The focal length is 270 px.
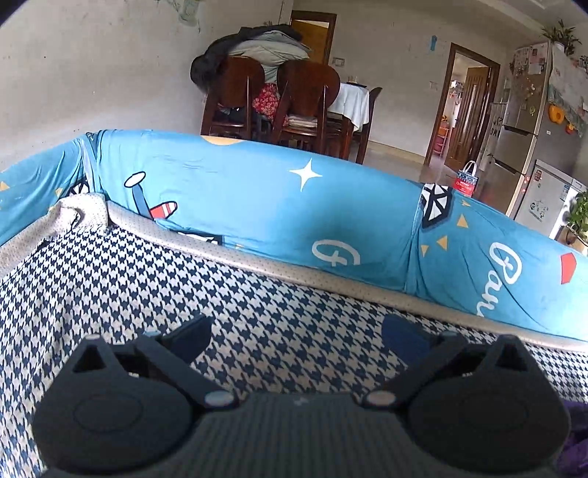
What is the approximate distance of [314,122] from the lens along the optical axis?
58.40 inches

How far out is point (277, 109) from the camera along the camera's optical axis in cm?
143.4

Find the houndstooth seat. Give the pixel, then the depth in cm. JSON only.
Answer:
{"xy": [257, 316], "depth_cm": 35.1}

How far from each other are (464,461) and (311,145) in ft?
5.628

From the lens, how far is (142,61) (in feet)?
2.868

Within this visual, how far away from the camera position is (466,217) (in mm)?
368

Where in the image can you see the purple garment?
(577, 434)

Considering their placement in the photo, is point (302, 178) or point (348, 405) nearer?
point (348, 405)

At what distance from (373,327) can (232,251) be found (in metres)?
0.250

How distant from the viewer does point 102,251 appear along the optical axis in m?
0.389

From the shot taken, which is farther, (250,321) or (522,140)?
(522,140)

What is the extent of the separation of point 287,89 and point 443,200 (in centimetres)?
132.0

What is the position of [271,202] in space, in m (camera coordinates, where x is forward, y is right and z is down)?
(0.426, -0.044, -0.080)

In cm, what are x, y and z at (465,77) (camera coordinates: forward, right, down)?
(326.3, 279.2, -297.7)

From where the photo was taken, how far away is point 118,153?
1.501 feet

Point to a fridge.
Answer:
[525, 120]

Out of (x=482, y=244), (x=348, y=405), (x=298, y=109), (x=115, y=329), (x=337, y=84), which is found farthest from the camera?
(x=298, y=109)

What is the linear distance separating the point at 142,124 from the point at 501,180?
2.738 m

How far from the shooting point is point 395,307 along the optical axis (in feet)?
1.297

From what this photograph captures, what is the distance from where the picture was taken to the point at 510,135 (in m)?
1.750
